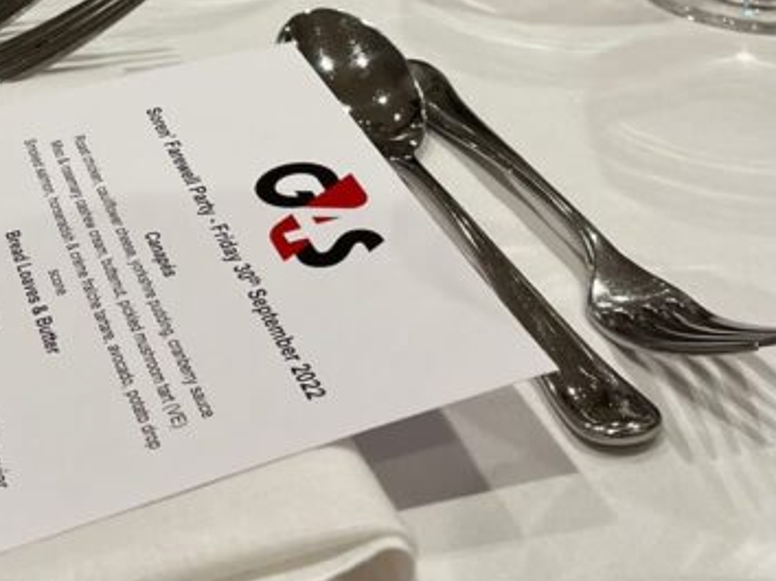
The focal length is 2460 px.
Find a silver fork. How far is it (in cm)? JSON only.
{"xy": [603, 264], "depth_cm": 63.7}
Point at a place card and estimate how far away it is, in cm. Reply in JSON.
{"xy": [112, 301], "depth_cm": 59.8}
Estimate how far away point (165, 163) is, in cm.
64.4
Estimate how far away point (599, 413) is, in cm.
58.8
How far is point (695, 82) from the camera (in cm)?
75.0
